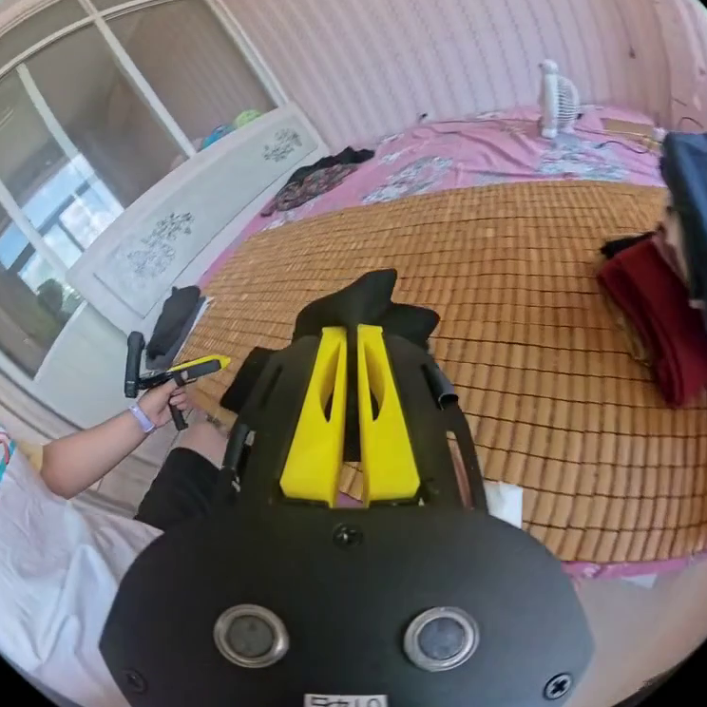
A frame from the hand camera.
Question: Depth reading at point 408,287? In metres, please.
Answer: ~0.598 m

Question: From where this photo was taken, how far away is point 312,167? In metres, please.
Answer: ~1.505 m

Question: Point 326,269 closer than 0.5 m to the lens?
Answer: no

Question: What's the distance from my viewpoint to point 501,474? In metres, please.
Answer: ~0.310 m

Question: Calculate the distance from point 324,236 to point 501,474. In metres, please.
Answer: ~0.943 m

